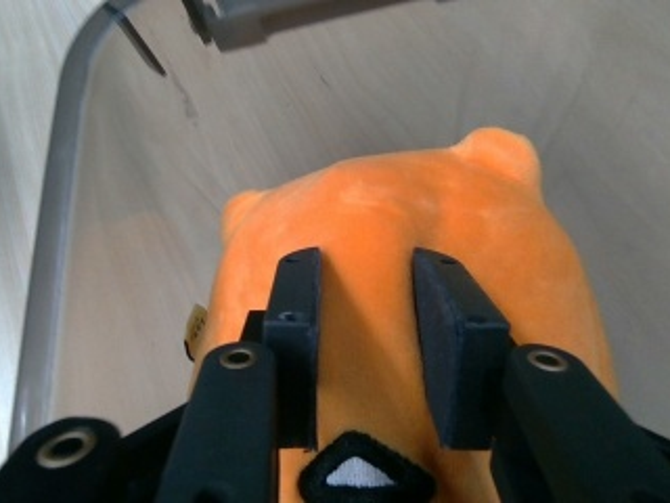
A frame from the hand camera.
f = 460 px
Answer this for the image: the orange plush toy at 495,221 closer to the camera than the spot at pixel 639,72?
Yes
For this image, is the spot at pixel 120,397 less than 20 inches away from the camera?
Yes
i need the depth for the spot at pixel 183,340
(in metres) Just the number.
0.229
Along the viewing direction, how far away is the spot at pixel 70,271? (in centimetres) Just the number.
25.2
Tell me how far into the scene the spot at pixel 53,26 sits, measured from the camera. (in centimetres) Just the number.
32.5
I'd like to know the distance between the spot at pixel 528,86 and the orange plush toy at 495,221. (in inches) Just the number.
6.6
